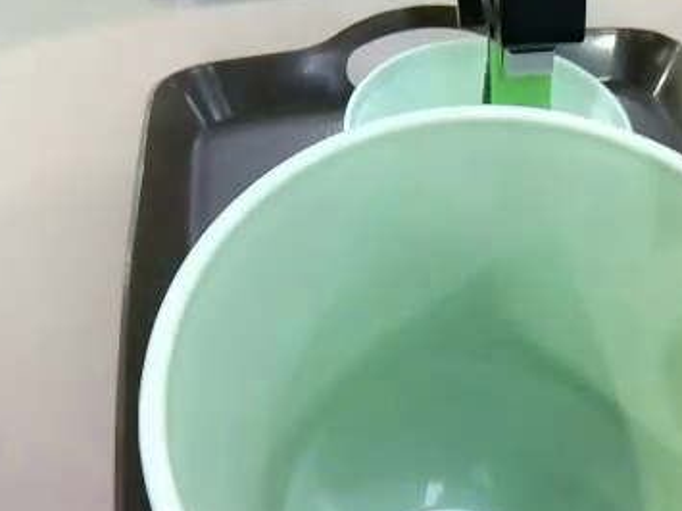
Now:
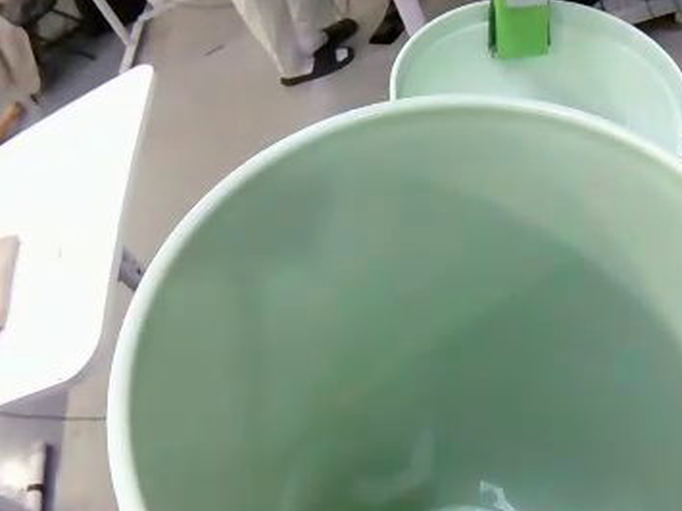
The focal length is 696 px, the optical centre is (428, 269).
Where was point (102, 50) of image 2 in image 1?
out of view
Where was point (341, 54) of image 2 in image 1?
out of view
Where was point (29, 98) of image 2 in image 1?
out of view
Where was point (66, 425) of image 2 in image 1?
out of view
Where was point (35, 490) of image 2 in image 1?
out of view
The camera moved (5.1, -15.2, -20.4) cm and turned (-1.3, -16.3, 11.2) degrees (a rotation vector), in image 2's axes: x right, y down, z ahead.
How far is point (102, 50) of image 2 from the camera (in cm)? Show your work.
Same point in image 1: out of view, so can't triangulate
Depth ≈ 319.9 cm
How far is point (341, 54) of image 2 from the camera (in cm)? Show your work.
Same point in image 1: out of view, so can't triangulate
Depth ≈ 236.0 cm
